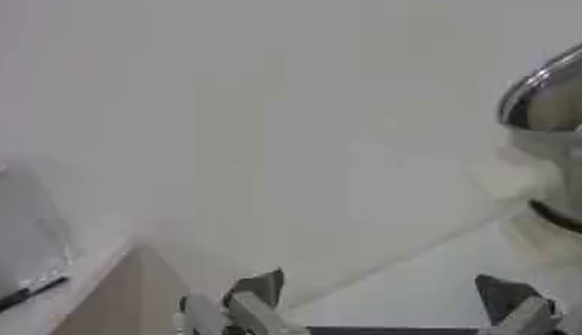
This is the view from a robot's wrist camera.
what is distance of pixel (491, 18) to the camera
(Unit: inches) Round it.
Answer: 24 inches
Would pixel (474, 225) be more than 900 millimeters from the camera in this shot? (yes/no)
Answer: no
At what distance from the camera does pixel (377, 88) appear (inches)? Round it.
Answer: 25 inches
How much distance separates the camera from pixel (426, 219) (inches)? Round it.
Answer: 27 inches
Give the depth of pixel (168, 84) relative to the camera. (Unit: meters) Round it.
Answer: 0.68 meters
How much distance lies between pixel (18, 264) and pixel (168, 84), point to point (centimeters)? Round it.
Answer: 33 centimeters
